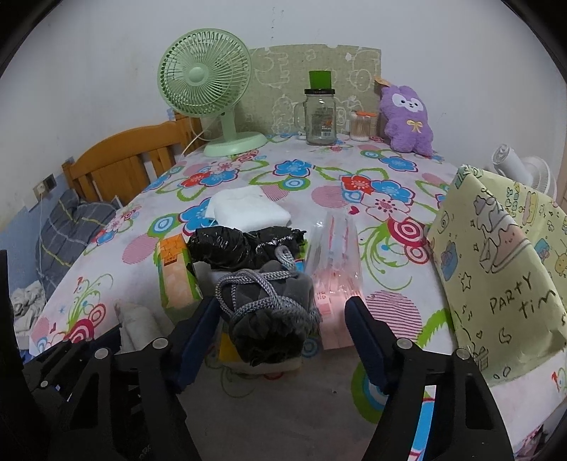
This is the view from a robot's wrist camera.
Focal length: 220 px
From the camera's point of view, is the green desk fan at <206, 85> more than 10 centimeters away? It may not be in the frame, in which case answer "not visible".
Yes
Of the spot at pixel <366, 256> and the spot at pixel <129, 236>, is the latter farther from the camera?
Yes
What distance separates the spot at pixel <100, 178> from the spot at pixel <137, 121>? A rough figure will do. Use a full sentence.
distance from the spot at pixel <100, 178> to the spot at pixel <137, 121> is roughly 39 centimeters
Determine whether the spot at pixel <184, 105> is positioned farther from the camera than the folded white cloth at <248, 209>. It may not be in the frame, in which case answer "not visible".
Yes
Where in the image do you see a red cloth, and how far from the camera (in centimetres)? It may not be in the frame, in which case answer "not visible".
not visible
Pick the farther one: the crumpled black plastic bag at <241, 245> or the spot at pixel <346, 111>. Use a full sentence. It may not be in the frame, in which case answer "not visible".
Of the crumpled black plastic bag at <241, 245> and the spot at pixel <346, 111>, the one sitting further away is the spot at pixel <346, 111>.
